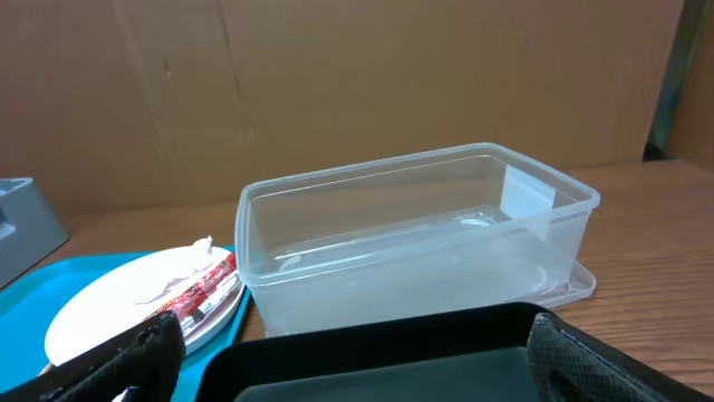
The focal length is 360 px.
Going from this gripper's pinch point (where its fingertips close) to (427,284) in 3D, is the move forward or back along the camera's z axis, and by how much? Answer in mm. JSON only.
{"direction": "forward", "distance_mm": 199}

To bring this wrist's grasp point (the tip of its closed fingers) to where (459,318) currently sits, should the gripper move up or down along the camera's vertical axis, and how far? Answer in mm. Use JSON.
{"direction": "down", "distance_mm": 60}

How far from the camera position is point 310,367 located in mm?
292

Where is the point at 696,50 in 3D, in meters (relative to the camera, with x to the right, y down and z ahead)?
(0.528, -0.229, 0.555)

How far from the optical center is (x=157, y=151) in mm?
599

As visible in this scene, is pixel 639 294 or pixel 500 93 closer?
pixel 639 294

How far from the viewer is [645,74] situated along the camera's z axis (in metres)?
0.558

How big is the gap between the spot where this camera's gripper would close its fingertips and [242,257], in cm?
20.3

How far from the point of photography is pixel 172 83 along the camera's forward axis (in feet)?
1.806

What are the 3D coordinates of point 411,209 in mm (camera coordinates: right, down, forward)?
(74, 13, 474)

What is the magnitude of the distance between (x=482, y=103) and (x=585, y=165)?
225 millimetres

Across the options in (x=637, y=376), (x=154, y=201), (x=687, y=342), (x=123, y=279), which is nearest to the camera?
(x=637, y=376)

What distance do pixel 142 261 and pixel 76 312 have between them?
0.083 metres

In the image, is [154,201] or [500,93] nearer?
[500,93]

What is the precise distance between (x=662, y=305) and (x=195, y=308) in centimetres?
43.2

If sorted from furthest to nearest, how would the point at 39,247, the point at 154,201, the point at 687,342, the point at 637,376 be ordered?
the point at 154,201 > the point at 39,247 > the point at 687,342 > the point at 637,376

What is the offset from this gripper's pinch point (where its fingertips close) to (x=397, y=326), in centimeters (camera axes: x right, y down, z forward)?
(3.5, 6.5, 19.0)

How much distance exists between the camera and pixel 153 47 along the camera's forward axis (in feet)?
1.730

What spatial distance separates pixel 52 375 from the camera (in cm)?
6.1

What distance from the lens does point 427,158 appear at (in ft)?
1.462

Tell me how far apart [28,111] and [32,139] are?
4.7 cm

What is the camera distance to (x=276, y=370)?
290 millimetres

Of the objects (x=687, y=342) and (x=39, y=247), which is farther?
(x=39, y=247)

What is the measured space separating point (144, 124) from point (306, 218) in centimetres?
34.4

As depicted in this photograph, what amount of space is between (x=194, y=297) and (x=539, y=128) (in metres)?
0.563

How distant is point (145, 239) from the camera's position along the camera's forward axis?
53.8 centimetres

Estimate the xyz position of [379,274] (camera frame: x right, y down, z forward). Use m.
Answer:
(0.020, 0.056, 0.274)
